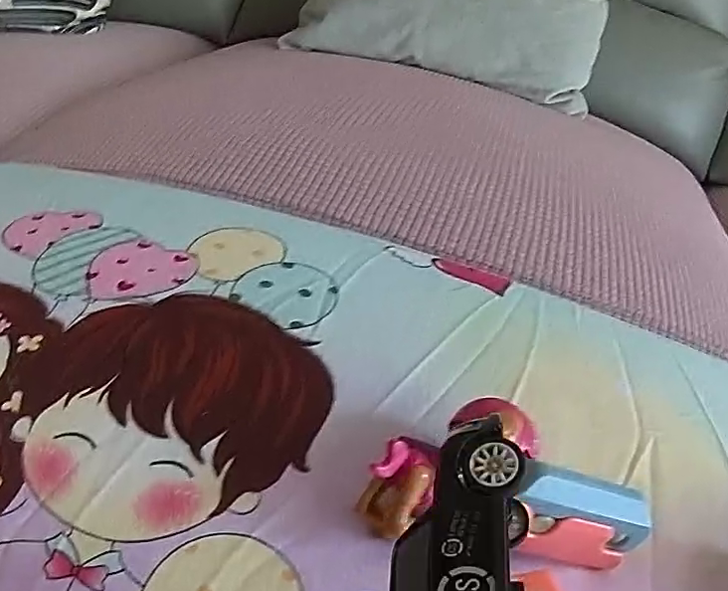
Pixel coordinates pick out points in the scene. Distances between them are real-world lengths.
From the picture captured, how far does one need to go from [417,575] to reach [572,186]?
20.04 inches

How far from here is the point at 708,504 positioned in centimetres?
25.7

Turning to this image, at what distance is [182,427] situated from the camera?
0.250 m

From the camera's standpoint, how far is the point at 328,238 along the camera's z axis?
0.398 metres

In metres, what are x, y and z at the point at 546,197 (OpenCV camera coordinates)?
(0.155, -0.091, 0.519)

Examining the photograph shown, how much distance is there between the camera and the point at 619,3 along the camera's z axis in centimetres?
82.8

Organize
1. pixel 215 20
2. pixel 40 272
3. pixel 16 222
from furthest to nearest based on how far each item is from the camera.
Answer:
pixel 215 20
pixel 16 222
pixel 40 272

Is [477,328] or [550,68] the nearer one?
[477,328]

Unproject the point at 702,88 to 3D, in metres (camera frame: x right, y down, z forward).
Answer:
(0.502, -0.360, 0.823)

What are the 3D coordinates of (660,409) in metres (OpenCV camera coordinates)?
(0.166, 0.058, 0.310)

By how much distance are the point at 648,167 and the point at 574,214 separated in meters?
0.269

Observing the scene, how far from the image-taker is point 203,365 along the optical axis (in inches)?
11.02

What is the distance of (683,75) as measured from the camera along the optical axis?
32.21 inches

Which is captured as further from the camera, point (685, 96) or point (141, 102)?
point (685, 96)

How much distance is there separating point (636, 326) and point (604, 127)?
0.475 meters

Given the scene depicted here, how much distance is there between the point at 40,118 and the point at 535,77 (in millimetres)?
586

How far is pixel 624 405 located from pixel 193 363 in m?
0.224

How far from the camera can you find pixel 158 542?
20.8 centimetres

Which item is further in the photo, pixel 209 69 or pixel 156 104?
pixel 209 69

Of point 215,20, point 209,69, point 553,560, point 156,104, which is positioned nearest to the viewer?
point 553,560

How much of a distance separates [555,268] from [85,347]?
0.325 meters

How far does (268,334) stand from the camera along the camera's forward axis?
0.999 feet

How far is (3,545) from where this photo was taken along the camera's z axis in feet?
0.638
